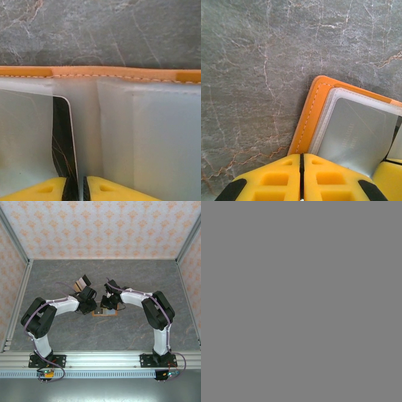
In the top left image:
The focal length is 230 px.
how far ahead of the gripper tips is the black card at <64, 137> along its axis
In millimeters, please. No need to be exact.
13 millimetres
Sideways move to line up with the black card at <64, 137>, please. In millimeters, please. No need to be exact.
left by 5 millimetres
